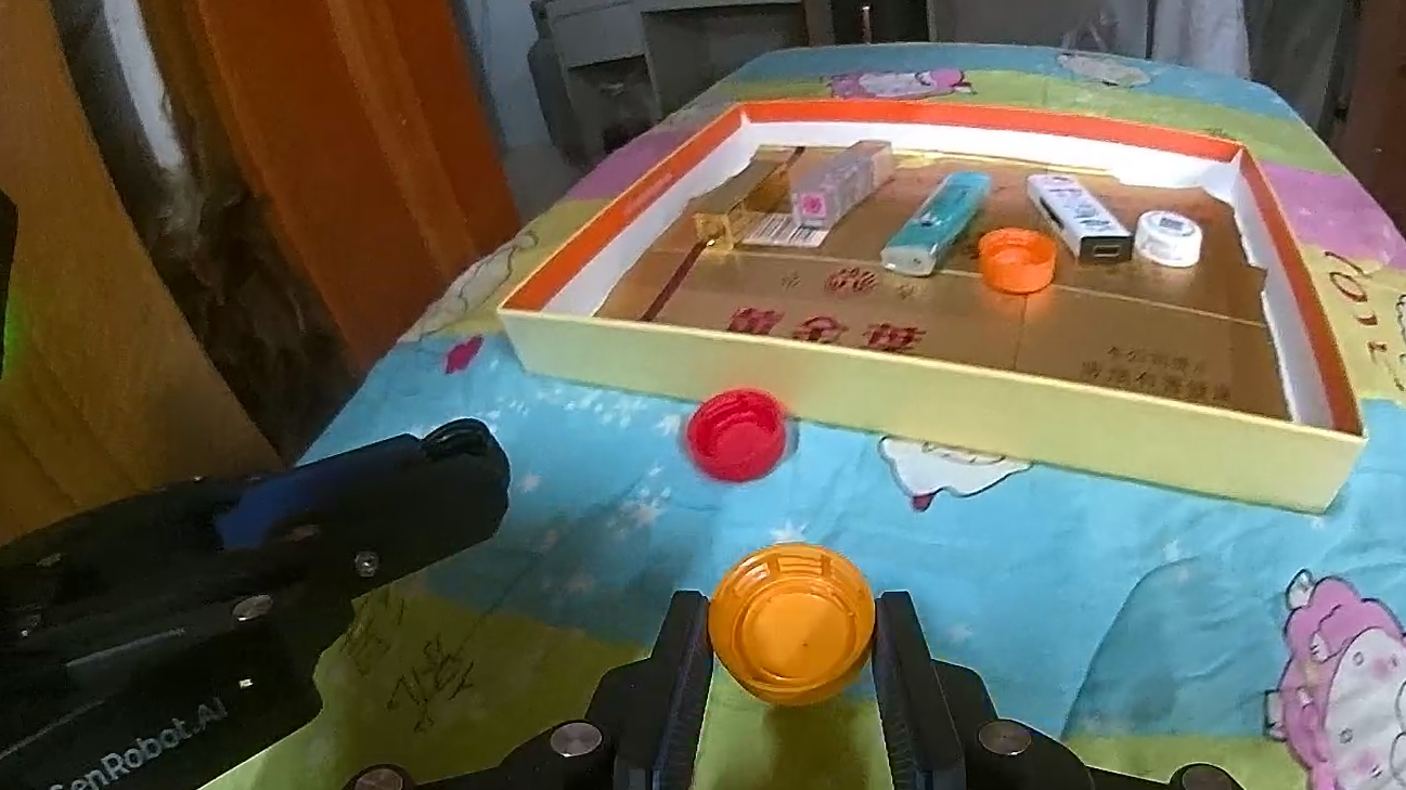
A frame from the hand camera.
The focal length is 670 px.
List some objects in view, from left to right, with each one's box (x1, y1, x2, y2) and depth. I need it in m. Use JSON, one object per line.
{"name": "shallow cardboard box", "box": [500, 101, 1364, 511], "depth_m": 0.148}
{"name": "brown cardboard sheet", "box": [599, 154, 1287, 418], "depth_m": 0.217}
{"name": "shallow cardboard box", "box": [653, 151, 1265, 323], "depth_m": 0.234}
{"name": "red bottle cap", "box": [684, 389, 787, 482], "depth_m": 0.212}
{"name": "pink small box", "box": [790, 141, 895, 229], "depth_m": 0.284}
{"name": "teal lighter", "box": [880, 171, 990, 276], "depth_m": 0.251}
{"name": "white bottle cap", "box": [1135, 210, 1202, 268], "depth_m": 0.241}

